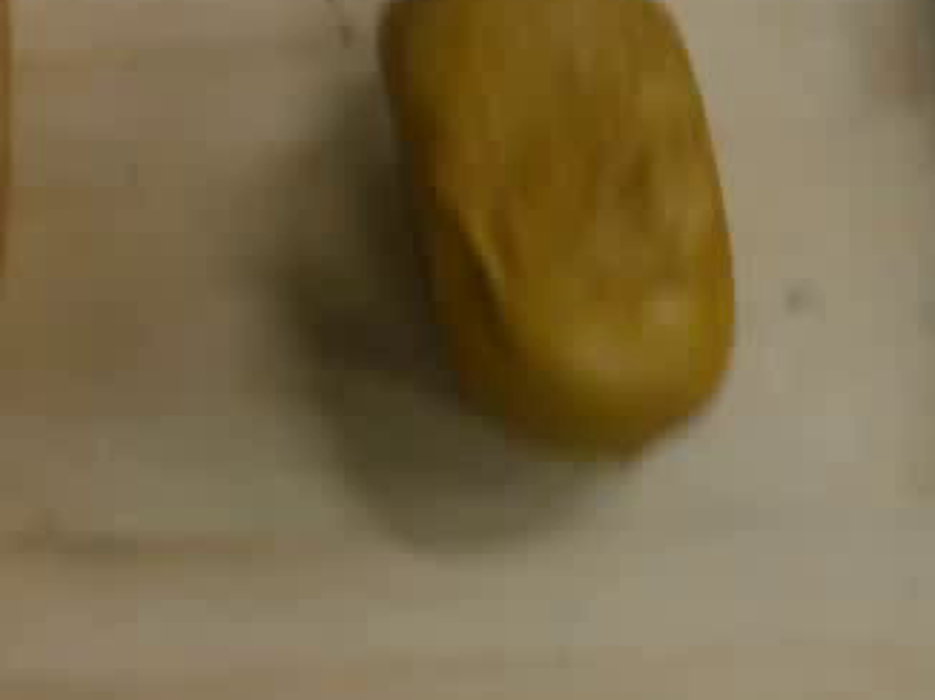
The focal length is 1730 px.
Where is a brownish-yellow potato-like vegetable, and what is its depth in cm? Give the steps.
Pixel: (552, 121)
Opposite edges: (420, 217), (711, 153)
Apparent size = sqrt((711 - 420)^2 + (217 - 153)^2) = 298 px
Real size: about 4.7 cm
Distance from the camera = focal length * real size / apparent size = 1730 * 4.7 / 298 = 27.3 cm
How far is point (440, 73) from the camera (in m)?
0.28
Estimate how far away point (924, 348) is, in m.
0.32
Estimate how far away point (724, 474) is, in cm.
32.0
